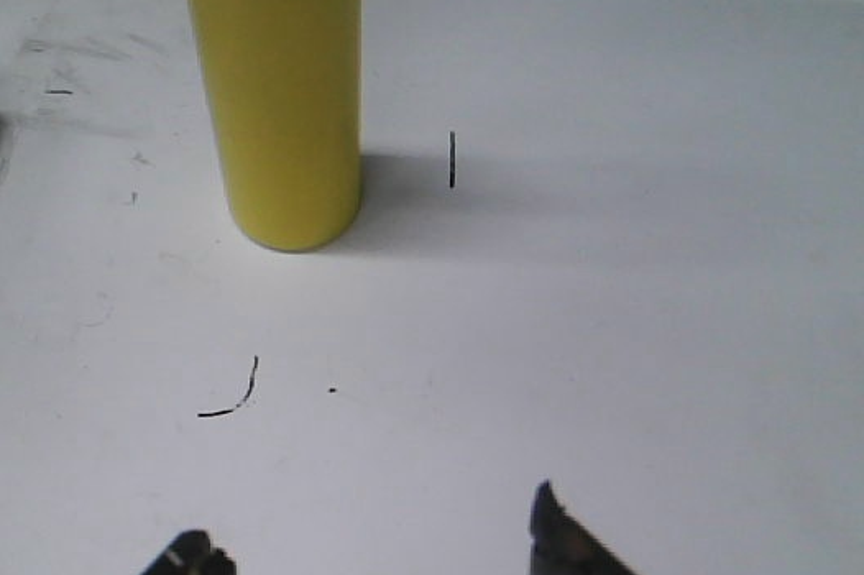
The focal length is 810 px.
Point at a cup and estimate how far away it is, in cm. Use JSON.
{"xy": [276, 45], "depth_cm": 27.7}
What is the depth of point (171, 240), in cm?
38.2
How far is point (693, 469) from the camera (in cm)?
32.5
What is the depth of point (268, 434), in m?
0.331
